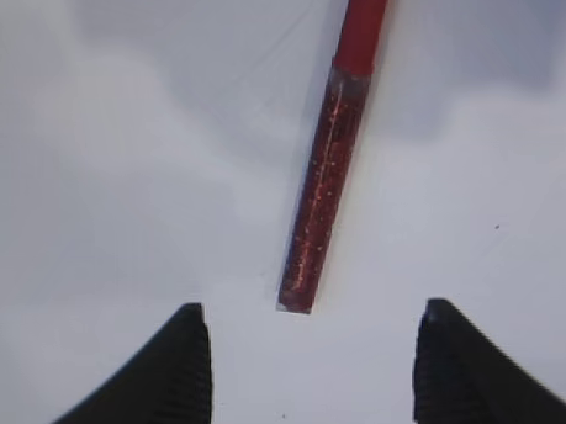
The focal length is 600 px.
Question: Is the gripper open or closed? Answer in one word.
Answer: Open

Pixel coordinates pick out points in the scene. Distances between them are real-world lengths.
Question: Can you measure the spot at (x=269, y=200) to the spot at (x=167, y=96)?
Answer: around 5.5 centimeters

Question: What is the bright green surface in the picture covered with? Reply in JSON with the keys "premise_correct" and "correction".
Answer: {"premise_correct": false, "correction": "The surface is not bright green; it is whitish-grey, with a few small dark specks."}

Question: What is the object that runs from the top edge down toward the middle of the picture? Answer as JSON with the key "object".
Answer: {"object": "a slim stick-shaped item, possibly a pen or marker"}

Question: Depth of the point seen at (x=331, y=154) from the viewer?
Answer: around 20.7 centimeters

Question: In the actual world, the point seen at (x=331, y=154) is how far from the spot at (x=94, y=162)?
Answer: around 10.4 centimeters

